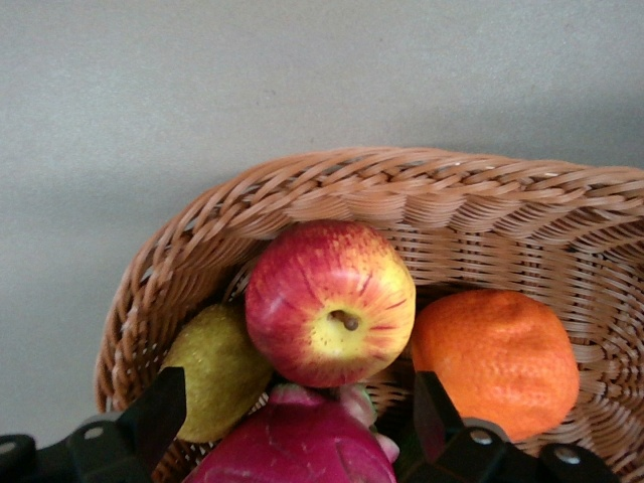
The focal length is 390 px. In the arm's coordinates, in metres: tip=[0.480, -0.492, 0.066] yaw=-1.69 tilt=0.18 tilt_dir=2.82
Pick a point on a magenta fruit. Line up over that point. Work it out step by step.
Magenta fruit: pixel (297, 449)
Where the gripper would land: (300, 391)
Offset right in the image ≈ -0.001 m
Offset up in the image ≈ -0.022 m
Image right, in the arm's axes = (cos(yaw), sin(yaw)) = (cos(-1.69), sin(-1.69)) = (-0.119, -0.993)
Image up, in the arm's axes = (-sin(yaw), cos(yaw)) = (0.993, -0.119)
Move = offset right × image right + offset up × image up = -0.001 × (-0.119, -0.993) + (-0.022) × (0.993, -0.119) = (-0.022, 0.004) m
Target = tip + move = (0.480, -0.492) + (-0.022, 0.004) = (0.458, -0.488) m
Distance to move = √((-0.022)² + 0.004²) = 0.022 m
Lined up already (within 0.02 m)? 0.022 ≥ 0.02, so no
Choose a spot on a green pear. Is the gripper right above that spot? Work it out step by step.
Green pear: pixel (216, 372)
Where the gripper would land: (300, 391)
Offset right in the image ≈ -0.037 m
Offset up in the image ≈ 0.005 m
Image right, in the arm's axes = (cos(yaw), sin(yaw)) = (cos(-1.69), sin(-1.69)) = (-0.119, -0.993)
Image up, in the arm's axes = (-sin(yaw), cos(yaw)) = (0.993, -0.119)
Move = offset right × image right + offset up × image up = -0.037 × (-0.119, -0.993) + 0.005 × (0.993, -0.119) = (0.009, 0.036) m
Target = tip + move = (0.480, -0.492) + (0.009, 0.036) = (0.489, -0.456) m
Distance to move = √(0.009² + 0.036²) = 0.037 m
Lined up (within 0.02 m)? 0.037 ≥ 0.02, so no
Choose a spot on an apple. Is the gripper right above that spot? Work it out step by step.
Apple: pixel (330, 303)
Where the gripper would land: (300, 391)
Offset right in the image ≈ 0.014 m
Offset up in the image ≈ 0.044 m
Image right, in the arm's axes = (cos(yaw), sin(yaw)) = (cos(-1.69), sin(-1.69)) = (-0.119, -0.993)
Image up, in the arm's axes = (-sin(yaw), cos(yaw)) = (0.993, -0.119)
Move = offset right × image right + offset up × image up = 0.014 × (-0.119, -0.993) + 0.044 × (0.993, -0.119) = (0.042, -0.019) m
Target = tip + move = (0.480, -0.492) + (0.042, -0.019) = (0.522, -0.511) m
Distance to move = √(0.042² + (-0.019)²) = 0.046 m
Lined up (within 0.02 m)? 0.046 ≥ 0.02, so no
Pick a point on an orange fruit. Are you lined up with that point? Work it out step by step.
Orange fruit: pixel (498, 362)
Where the gripper would land: (300, 391)
Offset right in the image ≈ 0.084 m
Offset up in the image ≈ 0.011 m
Image right, in the arm's axes = (cos(yaw), sin(yaw)) = (cos(-1.69), sin(-1.69)) = (-0.119, -0.993)
Image up, in the arm's axes = (-sin(yaw), cos(yaw)) = (0.993, -0.119)
Move = offset right × image right + offset up × image up = 0.084 × (-0.119, -0.993) + 0.011 × (0.993, -0.119) = (0.001, -0.085) m
Target = tip + move = (0.480, -0.492) + (0.001, -0.085) = (0.481, -0.577) m
Distance to move = √(0.001² + (-0.085)²) = 0.085 m
Lined up (within 0.02 m)? 0.085 ≥ 0.02, so no
